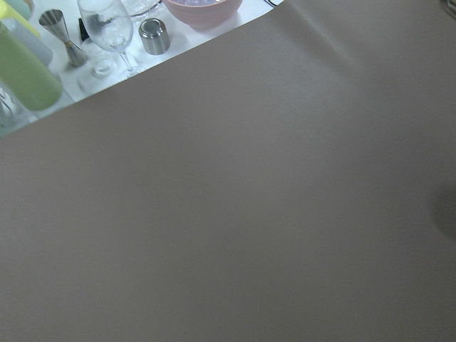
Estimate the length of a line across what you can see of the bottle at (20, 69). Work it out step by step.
True size: about 6.5 cm
Endpoints: (5, 85), (34, 55)
Apparent size = sqrt((34 - 5)^2 + (85 - 55)^2) = 42 px
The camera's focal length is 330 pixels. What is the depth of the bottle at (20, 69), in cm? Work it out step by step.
Depth = focal length * true size / apparent size = 330 * 6.5 / 42 = 51.1 cm
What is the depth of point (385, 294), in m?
0.40
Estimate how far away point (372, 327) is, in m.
0.39
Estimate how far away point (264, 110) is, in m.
0.52
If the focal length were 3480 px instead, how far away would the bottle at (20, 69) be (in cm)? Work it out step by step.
Depth = focal length * true size / apparent size = 3480 * 6.5 / 42 = 538.6 cm
